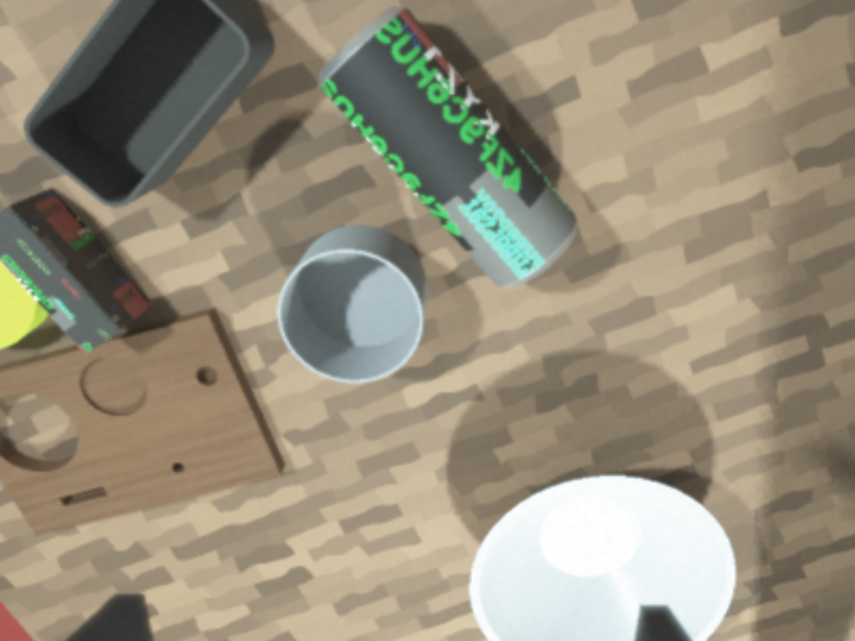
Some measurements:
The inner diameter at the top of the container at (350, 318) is 2.7 inches.
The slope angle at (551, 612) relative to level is 46°.
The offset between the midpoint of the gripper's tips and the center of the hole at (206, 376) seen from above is 6.9 inches.
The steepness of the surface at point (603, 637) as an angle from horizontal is 48°.
